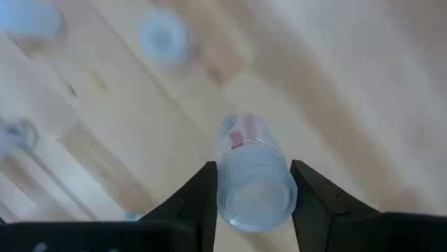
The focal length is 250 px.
* **range delta the spot at 386,6 minus the spot at 366,212:** 6 inches
* **viewer distance to the spot at 313,217:** 3 inches
* **closer: the spot at 413,81 or the small pale translucent bottle @ 253,179:** the small pale translucent bottle @ 253,179
* **distant one of the spot at 68,168, the spot at 341,206:** the spot at 68,168
* **depth of the spot at 80,67:** 10 inches
